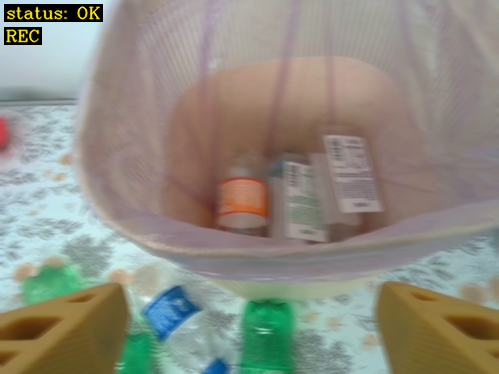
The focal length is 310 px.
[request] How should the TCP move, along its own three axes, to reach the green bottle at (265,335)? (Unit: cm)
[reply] right by 1.6 cm / down by 22.2 cm / forward by 15.9 cm
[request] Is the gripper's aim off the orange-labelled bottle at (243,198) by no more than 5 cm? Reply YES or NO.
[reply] NO
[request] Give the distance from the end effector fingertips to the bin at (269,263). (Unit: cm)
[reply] 4.0 cm
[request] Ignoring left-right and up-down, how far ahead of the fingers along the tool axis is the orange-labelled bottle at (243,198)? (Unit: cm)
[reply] 22.4 cm
